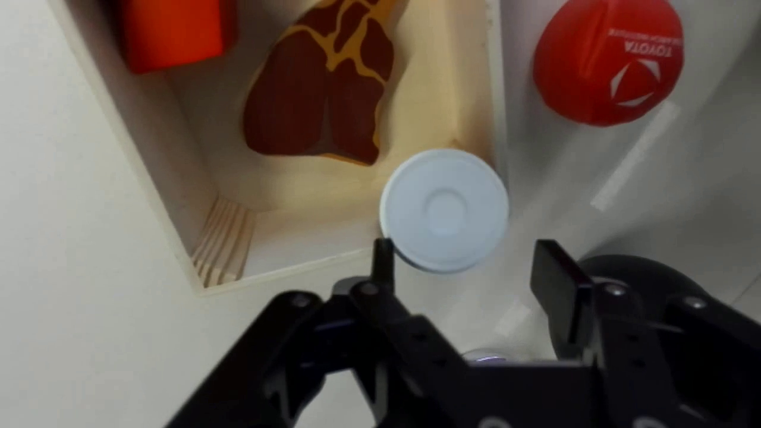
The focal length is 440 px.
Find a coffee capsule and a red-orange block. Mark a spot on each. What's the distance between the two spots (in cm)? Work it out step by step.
Coffee capsule: pixel (445, 211), depth ≈ 16.4 cm
Red-orange block: pixel (179, 32), depth ≈ 15.2 cm
Difference in the image plane ≈ 11.3 cm
Depth difference = 16.4 - 15.2 = 1.2 cm
Total distance = sqrt(difference in the image plane^2 + depth difference^2) = sqrt(11.3^2 + 1.2^2) = 11.4 cm
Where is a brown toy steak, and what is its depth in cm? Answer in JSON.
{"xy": [321, 95], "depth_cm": 19.6}
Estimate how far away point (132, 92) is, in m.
0.156
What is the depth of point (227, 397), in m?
0.084
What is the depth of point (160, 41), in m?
0.153
